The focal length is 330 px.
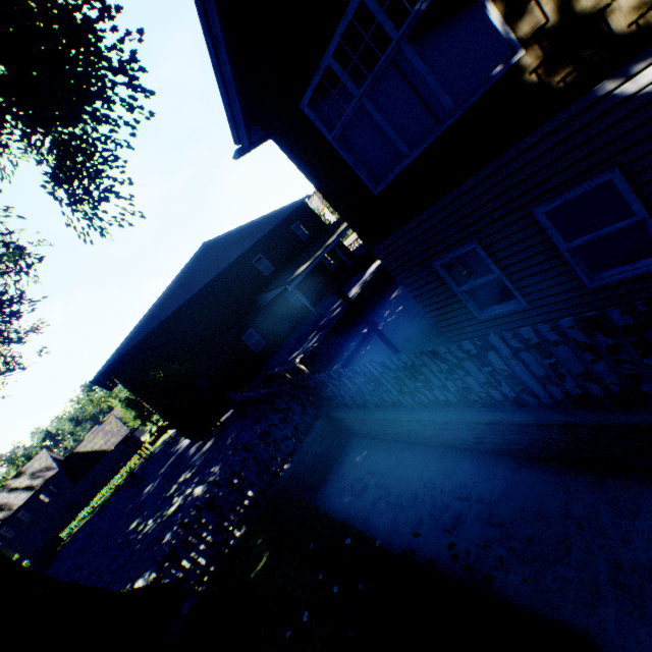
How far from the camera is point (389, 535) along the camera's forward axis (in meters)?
5.70

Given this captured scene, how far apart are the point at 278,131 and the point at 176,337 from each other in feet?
59.5

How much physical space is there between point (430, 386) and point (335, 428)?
442cm

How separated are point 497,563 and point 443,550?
832mm

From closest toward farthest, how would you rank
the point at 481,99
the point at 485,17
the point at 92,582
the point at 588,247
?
the point at 481,99
the point at 588,247
the point at 485,17
the point at 92,582

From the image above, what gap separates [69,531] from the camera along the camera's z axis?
3619 cm

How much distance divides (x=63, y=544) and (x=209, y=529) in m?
39.7

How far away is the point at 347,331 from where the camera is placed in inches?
625

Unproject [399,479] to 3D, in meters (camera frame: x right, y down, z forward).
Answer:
(1.48, 3.07, 6.53)

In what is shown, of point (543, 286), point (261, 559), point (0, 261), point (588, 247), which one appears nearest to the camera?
point (543, 286)

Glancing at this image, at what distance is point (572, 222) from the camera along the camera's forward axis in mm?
9000

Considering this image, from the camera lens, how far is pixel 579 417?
3.70m

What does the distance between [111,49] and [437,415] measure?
1385cm

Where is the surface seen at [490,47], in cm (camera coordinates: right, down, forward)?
(612, -1037, 1213)

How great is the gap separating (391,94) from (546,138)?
19.5 feet

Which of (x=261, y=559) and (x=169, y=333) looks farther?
(x=169, y=333)

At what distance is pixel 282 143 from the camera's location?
6.64m

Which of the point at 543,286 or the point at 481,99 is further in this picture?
the point at 543,286

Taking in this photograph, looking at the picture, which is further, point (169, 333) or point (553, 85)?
point (169, 333)

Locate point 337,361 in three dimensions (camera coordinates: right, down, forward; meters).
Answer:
(0.52, 1.57, 14.59)

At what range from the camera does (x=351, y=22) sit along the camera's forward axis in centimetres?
574

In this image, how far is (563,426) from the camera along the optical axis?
12.9 feet

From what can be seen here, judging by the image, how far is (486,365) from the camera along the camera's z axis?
411cm
